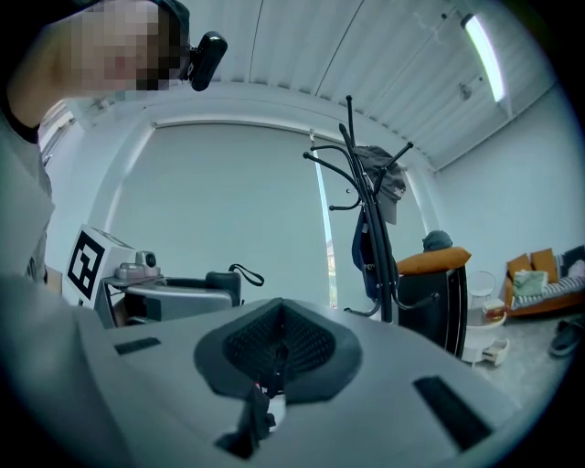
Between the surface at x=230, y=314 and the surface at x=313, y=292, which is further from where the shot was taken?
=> the surface at x=313, y=292
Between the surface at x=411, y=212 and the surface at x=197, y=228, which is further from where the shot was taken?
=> the surface at x=411, y=212
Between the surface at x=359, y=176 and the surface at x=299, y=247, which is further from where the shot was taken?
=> the surface at x=299, y=247
